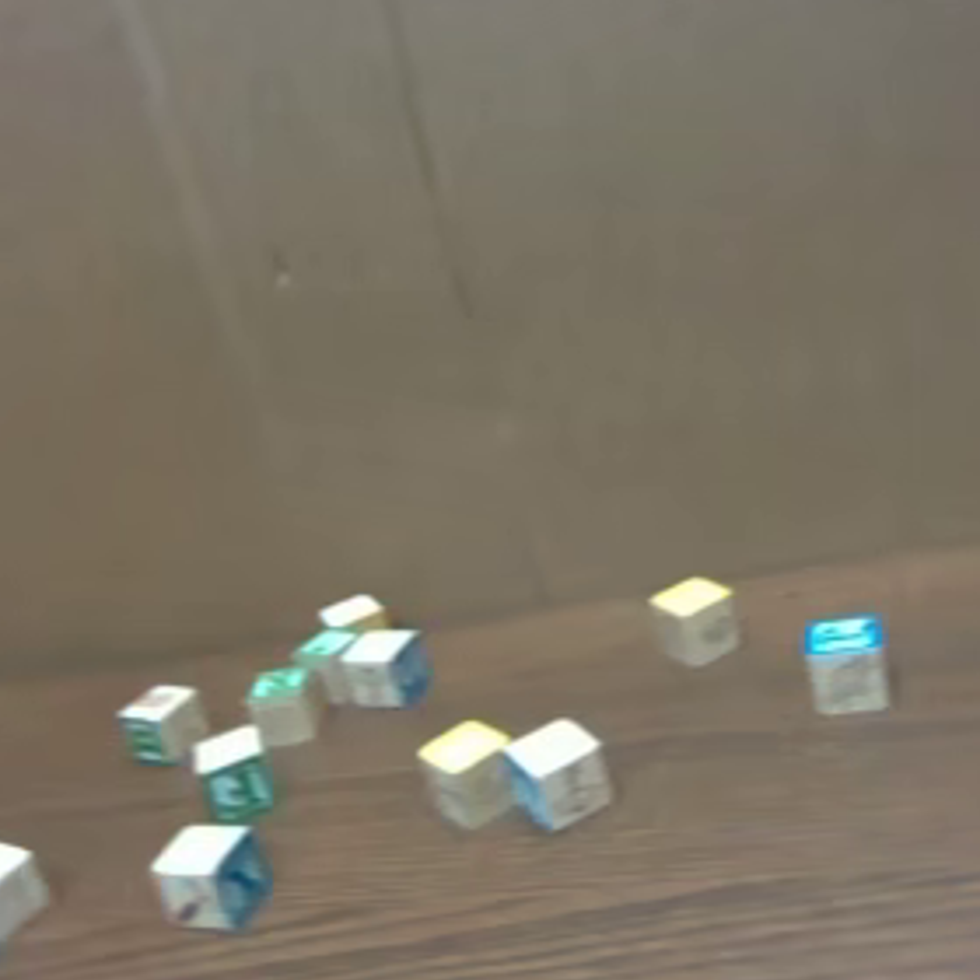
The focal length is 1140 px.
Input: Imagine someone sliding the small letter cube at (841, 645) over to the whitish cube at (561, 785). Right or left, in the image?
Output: Left.
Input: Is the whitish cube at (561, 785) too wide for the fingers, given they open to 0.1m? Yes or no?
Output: No.
